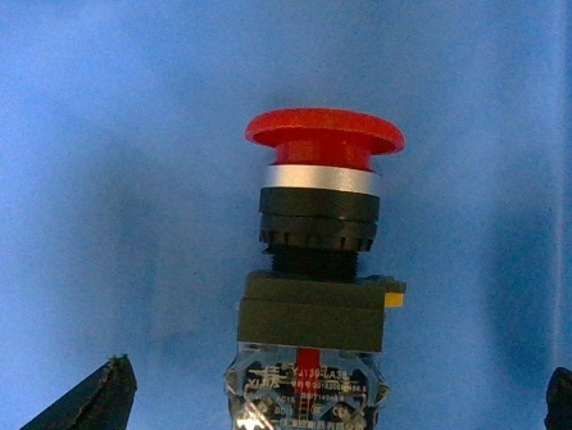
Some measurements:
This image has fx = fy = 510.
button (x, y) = [316, 293]
